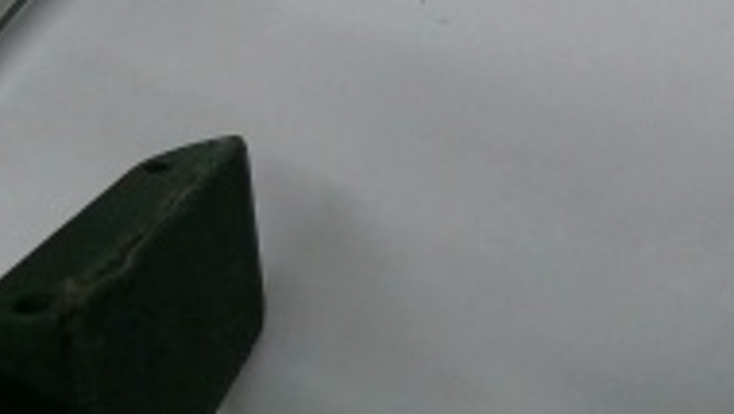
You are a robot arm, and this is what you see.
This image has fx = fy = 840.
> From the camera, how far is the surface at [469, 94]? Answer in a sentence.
It's roughly 14.4 centimeters from the lens.
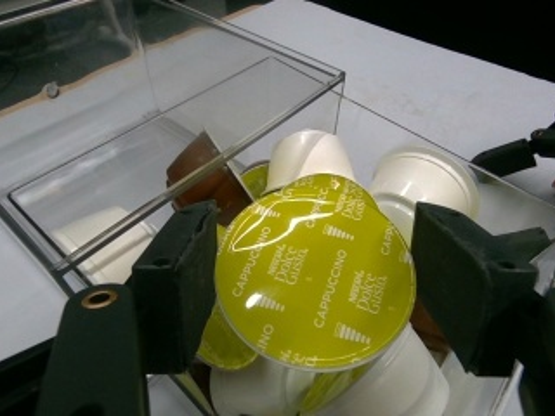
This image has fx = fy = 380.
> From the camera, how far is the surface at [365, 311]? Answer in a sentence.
It's roughly 9.1 centimeters from the lens.
